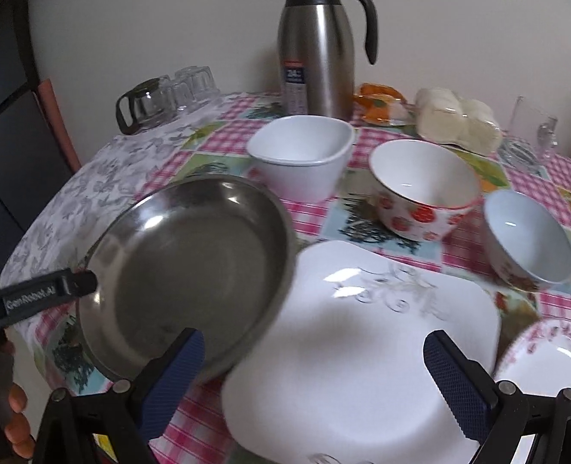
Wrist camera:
| Euclidean distance the surface at (136, 289) to the surface at (376, 127) | 412 mm |
| spatial distance the surface at (449, 152) to the surface at (410, 125) | 172 mm |
| further back: the surface at (376, 127) or the surface at (168, 78) | the surface at (168, 78) |
| the surface at (177, 241) vs the surface at (389, 264) closest | the surface at (389, 264) |
| proximity winner the surface at (410, 125) vs the surface at (449, 152) | the surface at (449, 152) |
| the surface at (136, 289) observed depth | 236 mm |
